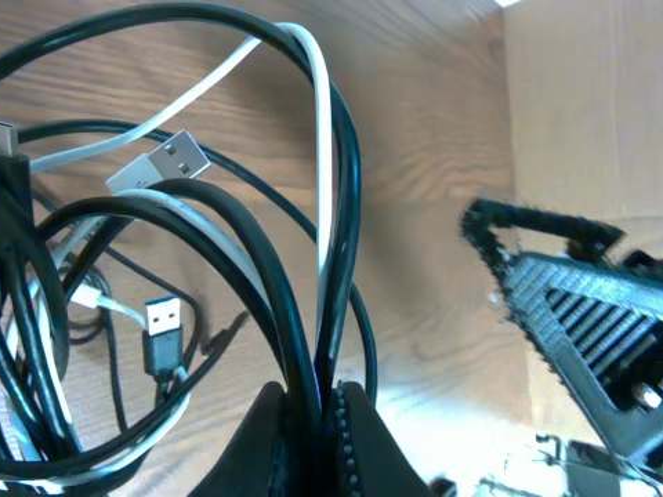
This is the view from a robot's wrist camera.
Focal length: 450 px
camera depth of the point at column 334, row 307 - 90 mm
the point at column 376, row 401 vs the point at column 463, row 446 farther - the point at column 463, row 446
the point at column 520, row 160 or the point at column 392, row 300 farther away - the point at column 520, row 160
distance from camera to the point at column 366, row 424 - 73 mm
estimated depth of the point at column 362, row 366 - 500 mm
the point at column 463, row 446 to the point at column 376, row 401 straight line - 254 mm
Euclidean distance the point at column 520, row 160 to the point at column 334, row 307 - 853 mm
